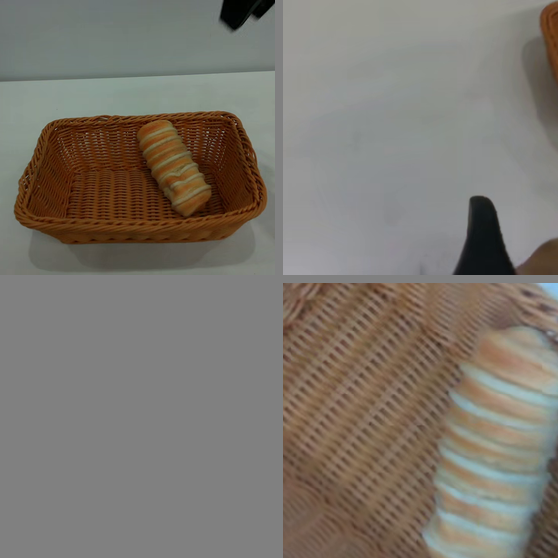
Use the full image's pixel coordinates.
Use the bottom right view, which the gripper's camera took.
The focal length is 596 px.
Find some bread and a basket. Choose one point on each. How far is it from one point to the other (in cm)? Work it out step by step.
Bread: at (499, 457), depth ~ 30.6 cm
Basket: at (283, 383), depth ~ 38.2 cm
Offset in the image plane ~ 14.3 cm
Depth offset = 38.2 - 30.6 = 7.6 cm
Straight-line distance = sqrt(offset in the image plane**2 + depth offset**2) = sqrt(14.3**2 + 7.6**2) = 16.2 cm
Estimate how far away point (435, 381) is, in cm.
37.7
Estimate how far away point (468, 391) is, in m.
0.305
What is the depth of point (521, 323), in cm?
30.6
